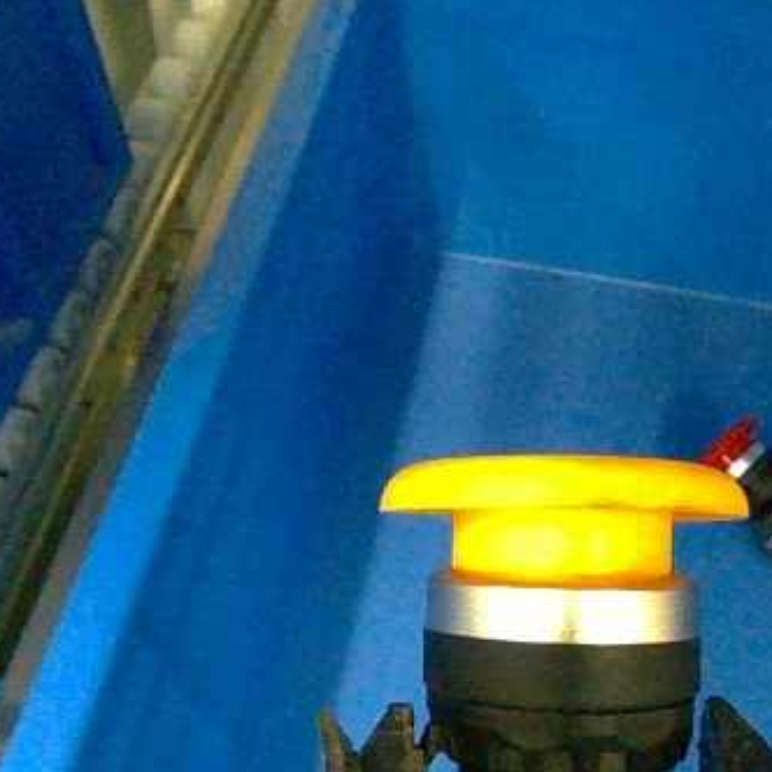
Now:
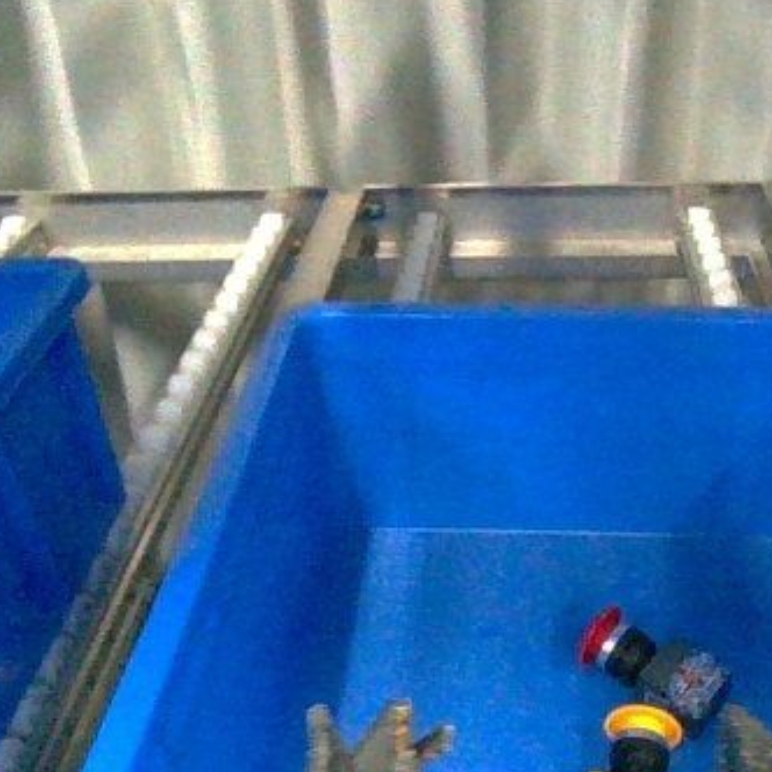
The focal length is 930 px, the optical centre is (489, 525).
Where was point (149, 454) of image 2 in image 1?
[164, 100]
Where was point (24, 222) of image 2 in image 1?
out of view
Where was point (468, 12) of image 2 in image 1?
out of view
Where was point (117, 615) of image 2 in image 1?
[114, 327]
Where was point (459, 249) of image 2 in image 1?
out of view
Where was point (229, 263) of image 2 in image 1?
out of view
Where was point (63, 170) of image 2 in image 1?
out of view
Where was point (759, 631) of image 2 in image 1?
out of view
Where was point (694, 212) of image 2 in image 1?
out of view
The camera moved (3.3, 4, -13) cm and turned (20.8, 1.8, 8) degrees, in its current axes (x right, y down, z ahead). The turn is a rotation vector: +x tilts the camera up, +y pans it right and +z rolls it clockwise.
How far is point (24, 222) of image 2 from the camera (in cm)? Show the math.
Same point in image 1: out of view, so can't triangulate
Estimated depth ≈ 100.2 cm
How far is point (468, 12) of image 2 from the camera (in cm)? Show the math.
Same point in image 1: out of view, so can't triangulate
Estimated depth ≈ 96.1 cm
